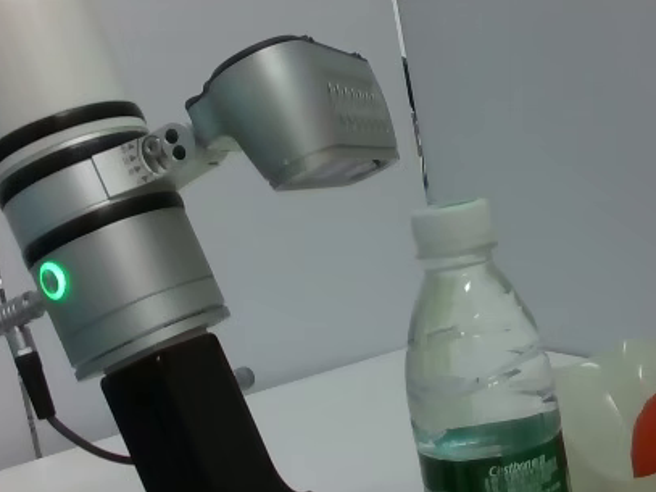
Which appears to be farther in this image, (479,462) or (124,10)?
(124,10)

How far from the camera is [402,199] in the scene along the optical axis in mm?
951

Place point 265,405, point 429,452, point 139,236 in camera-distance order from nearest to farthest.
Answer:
point 139,236 → point 429,452 → point 265,405

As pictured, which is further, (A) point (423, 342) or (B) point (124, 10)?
(B) point (124, 10)

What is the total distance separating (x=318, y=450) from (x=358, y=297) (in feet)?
0.876

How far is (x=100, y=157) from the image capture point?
33.9 cm

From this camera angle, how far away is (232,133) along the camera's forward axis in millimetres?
334

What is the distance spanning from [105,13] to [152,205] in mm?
544

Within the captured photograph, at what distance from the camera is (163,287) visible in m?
0.338

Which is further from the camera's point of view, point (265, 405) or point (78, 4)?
point (265, 405)

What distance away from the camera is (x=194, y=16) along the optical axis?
0.868 metres

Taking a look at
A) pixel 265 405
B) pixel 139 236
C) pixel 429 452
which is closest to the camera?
pixel 139 236

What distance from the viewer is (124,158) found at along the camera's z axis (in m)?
0.342

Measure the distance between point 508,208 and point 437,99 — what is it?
0.437 ft

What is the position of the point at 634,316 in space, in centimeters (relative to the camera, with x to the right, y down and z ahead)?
(23.4, 5.4, 74.0)

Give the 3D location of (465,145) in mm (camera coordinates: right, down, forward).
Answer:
(126, -92, 891)

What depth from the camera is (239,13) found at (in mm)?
882

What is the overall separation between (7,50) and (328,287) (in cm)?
60.7

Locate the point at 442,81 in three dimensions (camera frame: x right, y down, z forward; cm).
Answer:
(10.6, -15.2, 89.9)

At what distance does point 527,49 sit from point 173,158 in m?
0.501

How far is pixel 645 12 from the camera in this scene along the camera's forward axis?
0.664 metres

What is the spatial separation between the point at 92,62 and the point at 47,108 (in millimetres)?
26

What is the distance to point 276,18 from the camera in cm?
89.5
